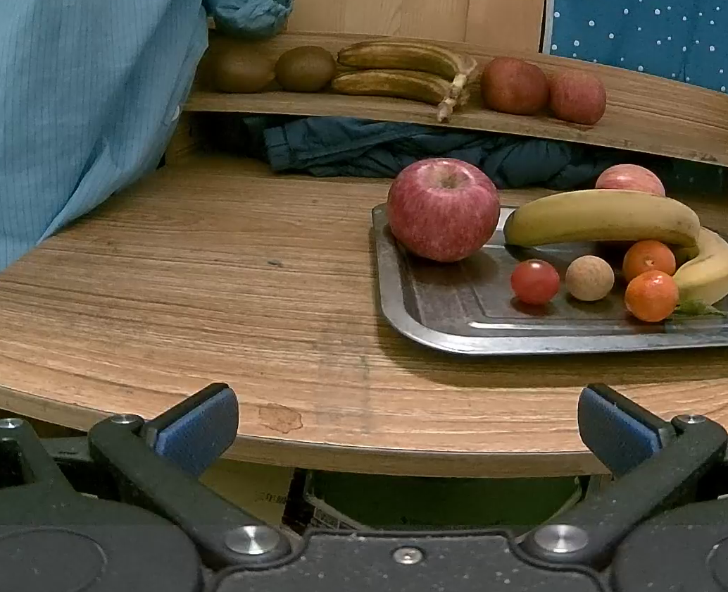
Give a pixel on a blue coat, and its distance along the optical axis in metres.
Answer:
[15,44], 0.250 metres

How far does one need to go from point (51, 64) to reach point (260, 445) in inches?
10.97

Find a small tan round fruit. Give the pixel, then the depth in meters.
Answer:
(589,278), 0.267 meters

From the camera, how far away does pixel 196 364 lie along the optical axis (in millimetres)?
204

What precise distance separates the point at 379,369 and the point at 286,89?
393 mm

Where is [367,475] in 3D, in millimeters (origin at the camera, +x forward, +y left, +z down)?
(177, -1, 62)

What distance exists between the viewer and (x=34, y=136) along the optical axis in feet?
0.921

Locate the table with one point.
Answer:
[177,297]

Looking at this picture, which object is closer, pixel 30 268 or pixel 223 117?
pixel 30 268

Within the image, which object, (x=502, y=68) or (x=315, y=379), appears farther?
(x=502, y=68)

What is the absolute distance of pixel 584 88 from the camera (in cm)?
47.0

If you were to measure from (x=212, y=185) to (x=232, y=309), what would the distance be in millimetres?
216

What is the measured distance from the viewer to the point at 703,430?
3.28 inches

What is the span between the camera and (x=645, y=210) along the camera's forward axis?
10.89 inches

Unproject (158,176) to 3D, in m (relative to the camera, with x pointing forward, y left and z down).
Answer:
(0.448, 0.189, -0.106)

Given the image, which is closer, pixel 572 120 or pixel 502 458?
pixel 502 458

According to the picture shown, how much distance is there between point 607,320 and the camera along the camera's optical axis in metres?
0.257

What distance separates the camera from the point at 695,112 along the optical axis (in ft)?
1.741

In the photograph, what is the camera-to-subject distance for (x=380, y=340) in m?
0.231

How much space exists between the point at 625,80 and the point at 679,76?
94 millimetres
